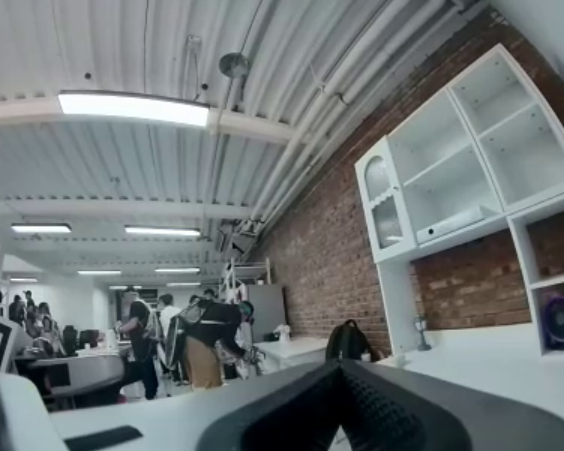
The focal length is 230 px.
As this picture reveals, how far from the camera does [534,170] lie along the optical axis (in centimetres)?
58.1

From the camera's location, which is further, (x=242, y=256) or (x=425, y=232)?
(x=242, y=256)

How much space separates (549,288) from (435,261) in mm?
681

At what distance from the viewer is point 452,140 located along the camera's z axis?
972mm

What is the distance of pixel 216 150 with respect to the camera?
2.826 meters

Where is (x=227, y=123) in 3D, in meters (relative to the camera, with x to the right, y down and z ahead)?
(-0.555, -0.991, 2.217)

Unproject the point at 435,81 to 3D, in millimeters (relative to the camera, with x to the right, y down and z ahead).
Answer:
(941, -993, 1168)

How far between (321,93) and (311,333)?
2560 mm

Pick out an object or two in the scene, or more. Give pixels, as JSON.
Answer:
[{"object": "fan", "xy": [563, 321]}]

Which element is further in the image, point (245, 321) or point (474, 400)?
point (245, 321)

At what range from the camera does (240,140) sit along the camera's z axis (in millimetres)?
2700

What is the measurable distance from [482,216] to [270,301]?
3.097 meters

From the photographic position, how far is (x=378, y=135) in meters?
1.682

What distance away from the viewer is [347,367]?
0.089 m

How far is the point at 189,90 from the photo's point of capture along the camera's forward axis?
197.7cm

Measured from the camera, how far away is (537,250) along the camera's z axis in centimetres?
59.3

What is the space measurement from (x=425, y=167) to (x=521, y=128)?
23.59 inches

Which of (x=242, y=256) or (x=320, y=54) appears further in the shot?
(x=242, y=256)
